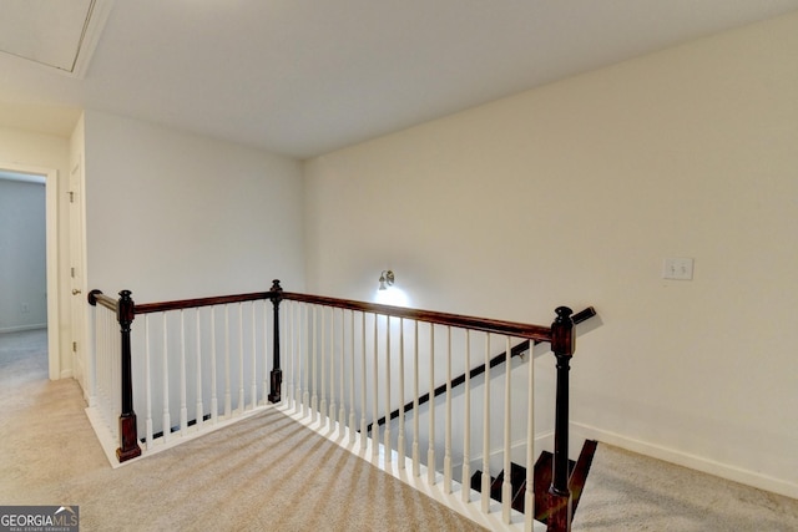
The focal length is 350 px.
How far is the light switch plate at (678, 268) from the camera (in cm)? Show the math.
Edges: (663, 269), (693, 269)
Physical span ~ 16.2 cm
Apparent span = 693 - 663 = 30 px
Distance = focal length * physical span / apparent span = 350 * 16.2 / 30 = 189.0 cm
